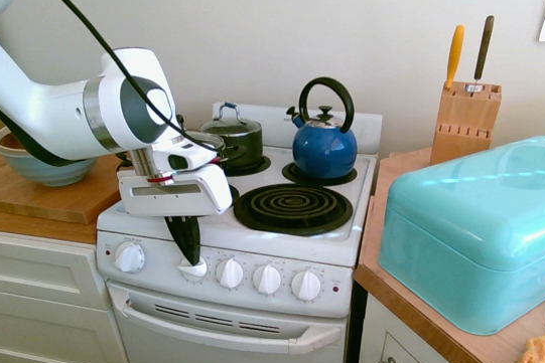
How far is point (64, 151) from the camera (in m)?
0.497
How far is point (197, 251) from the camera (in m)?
0.689
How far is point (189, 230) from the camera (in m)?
0.658
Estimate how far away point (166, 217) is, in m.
0.663
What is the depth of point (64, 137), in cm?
48.2
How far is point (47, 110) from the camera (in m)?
0.474
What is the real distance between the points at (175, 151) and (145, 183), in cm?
9.7
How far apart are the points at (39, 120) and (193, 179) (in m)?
0.203
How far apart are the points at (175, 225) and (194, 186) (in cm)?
9.5
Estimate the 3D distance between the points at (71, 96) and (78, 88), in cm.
1.2
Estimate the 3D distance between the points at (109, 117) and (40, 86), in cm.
10.5
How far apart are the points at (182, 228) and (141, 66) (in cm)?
25.5
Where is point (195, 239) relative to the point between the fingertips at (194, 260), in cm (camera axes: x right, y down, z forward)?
0.7, -3.8, -1.9
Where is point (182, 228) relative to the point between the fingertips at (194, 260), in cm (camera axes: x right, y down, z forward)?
-1.0, -5.7, -3.7
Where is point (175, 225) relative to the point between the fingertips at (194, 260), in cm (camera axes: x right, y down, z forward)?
-2.3, -6.2, -3.4
